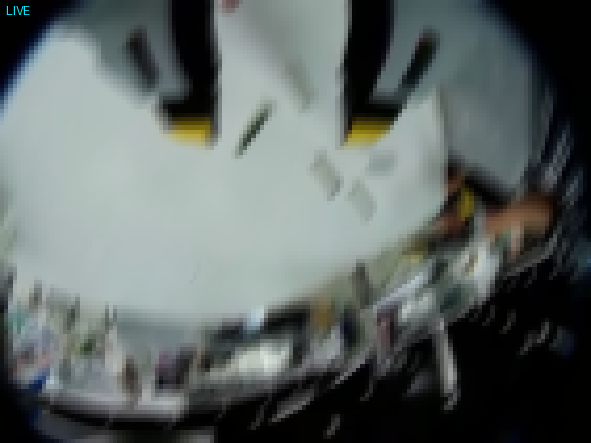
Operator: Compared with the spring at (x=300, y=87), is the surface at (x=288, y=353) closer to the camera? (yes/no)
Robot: no
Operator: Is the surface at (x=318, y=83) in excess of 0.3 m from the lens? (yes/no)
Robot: no
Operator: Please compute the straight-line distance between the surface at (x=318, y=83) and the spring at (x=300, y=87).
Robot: approx. 0.02 m
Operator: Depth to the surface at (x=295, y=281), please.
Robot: approx. 0.63 m
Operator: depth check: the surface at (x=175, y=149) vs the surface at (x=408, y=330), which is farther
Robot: the surface at (x=408, y=330)
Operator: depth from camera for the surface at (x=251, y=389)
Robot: approx. 3.87 m
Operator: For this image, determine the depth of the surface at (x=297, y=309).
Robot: approx. 4.93 m
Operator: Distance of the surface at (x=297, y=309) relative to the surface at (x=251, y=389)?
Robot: approx. 2.79 m
